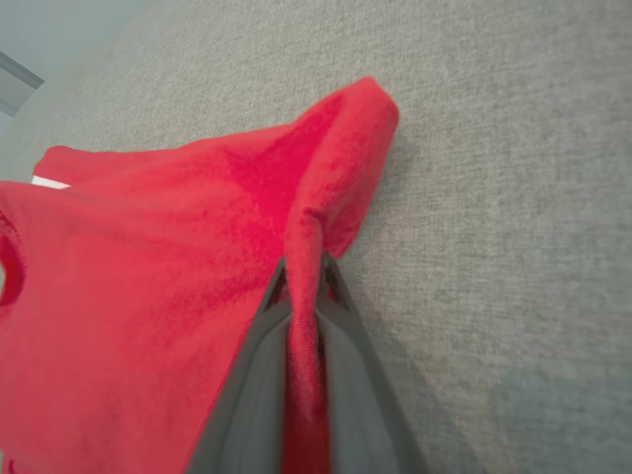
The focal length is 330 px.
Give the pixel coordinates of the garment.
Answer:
(136,263)

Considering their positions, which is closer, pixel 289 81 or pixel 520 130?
pixel 520 130

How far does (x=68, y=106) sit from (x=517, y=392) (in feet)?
1.300

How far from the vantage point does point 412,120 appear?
11.2cm

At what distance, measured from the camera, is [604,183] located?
0.274 ft

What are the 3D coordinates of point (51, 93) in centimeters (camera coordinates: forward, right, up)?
(35.3, -31.1, 17.0)

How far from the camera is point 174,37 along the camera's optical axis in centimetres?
22.8

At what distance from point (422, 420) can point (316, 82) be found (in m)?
0.129

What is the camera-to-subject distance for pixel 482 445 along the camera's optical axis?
80 millimetres

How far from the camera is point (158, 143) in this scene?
0.181 metres

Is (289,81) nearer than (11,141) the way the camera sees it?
Yes

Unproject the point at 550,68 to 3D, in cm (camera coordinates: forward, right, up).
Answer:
(9.8, 7.0, 5.0)

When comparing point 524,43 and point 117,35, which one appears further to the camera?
point 117,35

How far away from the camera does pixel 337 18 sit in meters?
0.148

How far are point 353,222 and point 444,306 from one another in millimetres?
35

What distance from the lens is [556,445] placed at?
0.074m

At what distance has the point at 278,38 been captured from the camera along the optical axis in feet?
0.535
